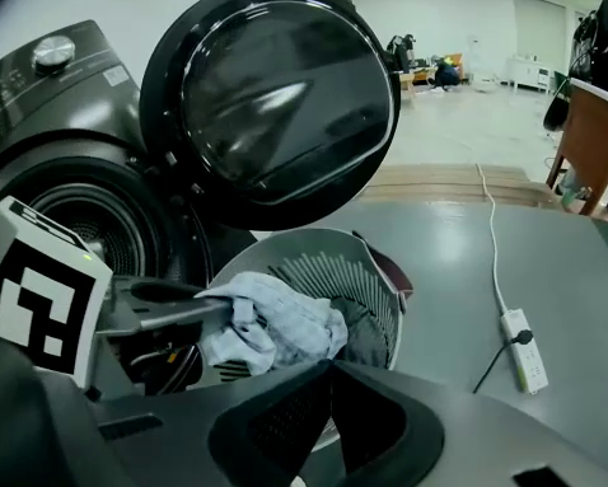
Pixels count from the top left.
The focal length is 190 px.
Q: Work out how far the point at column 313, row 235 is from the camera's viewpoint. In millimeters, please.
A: About 334 mm.
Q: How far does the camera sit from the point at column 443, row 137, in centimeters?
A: About 144.1 cm.
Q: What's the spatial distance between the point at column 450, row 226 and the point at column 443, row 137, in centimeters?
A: About 156.6 cm.
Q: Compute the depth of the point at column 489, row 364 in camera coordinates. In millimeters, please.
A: About 245 mm.
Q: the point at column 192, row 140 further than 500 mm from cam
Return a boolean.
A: False
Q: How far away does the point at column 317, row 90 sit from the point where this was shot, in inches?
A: About 10.6 in.
